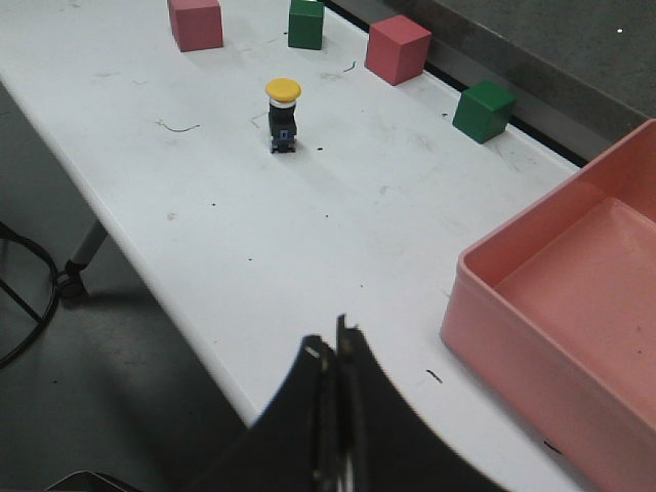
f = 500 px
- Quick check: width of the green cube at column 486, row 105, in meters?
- approx. 0.07 meters
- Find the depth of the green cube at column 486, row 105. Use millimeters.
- approx. 594 millimeters
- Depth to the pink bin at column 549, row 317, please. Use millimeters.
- approx. 461 millimeters
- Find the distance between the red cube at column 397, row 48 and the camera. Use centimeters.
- approx. 65 centimeters
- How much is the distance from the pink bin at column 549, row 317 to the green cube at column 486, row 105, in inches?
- approx. 10 inches
